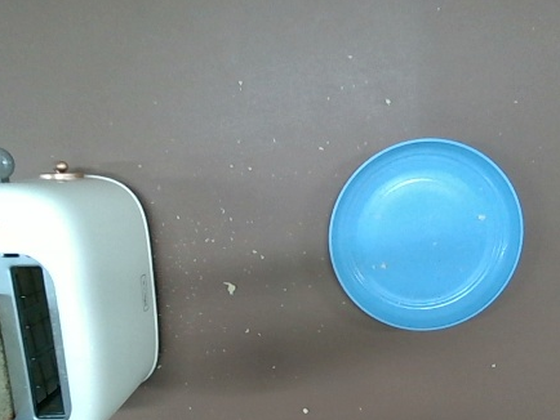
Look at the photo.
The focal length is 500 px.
* **width across the blue plate:** 20 centimeters
* **the blue plate camera range:** 52 centimeters
* **range to the toaster:** 37 centimeters
